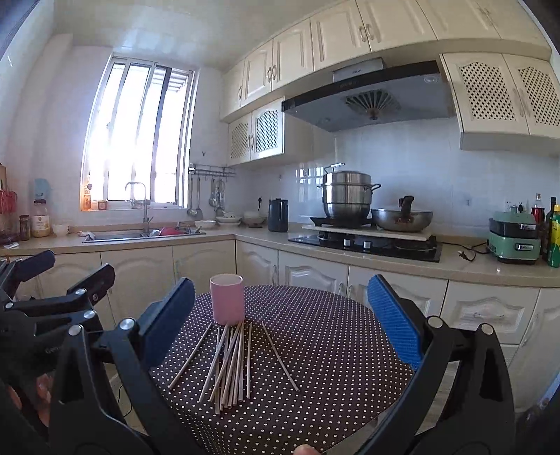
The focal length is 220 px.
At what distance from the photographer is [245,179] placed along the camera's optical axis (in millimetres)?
2109

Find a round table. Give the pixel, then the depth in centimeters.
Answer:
(333, 343), 38.1 centimeters

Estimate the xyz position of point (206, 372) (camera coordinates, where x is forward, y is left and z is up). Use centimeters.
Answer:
(28.1, 12.6, -26.8)

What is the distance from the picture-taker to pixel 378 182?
1.280 meters

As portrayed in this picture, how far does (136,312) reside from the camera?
2.965 ft

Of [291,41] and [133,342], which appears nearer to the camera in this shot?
[133,342]

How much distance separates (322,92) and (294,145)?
54.0 centimetres

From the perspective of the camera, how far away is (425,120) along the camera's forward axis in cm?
100.3

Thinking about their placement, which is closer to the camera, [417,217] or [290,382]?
[290,382]

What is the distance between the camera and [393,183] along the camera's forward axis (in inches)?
47.52

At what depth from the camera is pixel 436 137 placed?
3.176ft

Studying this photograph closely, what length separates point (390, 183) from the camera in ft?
4.015

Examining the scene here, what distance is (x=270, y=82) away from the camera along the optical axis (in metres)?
1.339

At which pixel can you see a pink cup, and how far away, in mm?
(226, 298), 461 mm

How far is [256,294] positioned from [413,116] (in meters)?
1.279

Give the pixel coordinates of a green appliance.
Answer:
(515,242)

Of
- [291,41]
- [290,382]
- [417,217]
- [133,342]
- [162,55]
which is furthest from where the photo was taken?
[162,55]

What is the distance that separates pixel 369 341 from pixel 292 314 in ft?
0.712

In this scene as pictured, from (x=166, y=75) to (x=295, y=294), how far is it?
6.948 ft

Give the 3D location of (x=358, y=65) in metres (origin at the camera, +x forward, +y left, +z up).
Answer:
(0.914, -0.428, 0.825)
